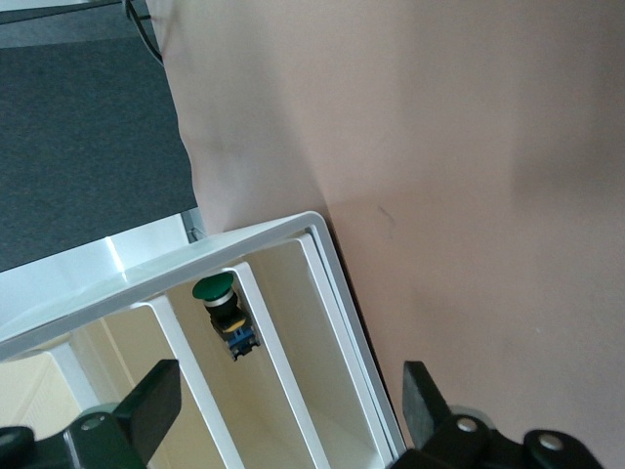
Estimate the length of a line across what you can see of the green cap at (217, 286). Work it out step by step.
Actual size ≈ 3.7 cm
Edges: (192, 294), (232, 282)
Size in pixels = √((232 - 192)² + (294 - 282)²) = 42 px
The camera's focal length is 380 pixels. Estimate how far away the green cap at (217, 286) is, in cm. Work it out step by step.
Depth = focal length · actual size / size in pixels = 380 · 3.7 / 42 = 33.5 cm
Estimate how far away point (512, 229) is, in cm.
19.6
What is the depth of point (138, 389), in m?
0.12
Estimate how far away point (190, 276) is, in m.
0.28
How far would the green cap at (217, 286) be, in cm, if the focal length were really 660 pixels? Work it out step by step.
Depth = focal length · actual size / size in pixels = 660 · 3.7 / 42 = 58.1 cm
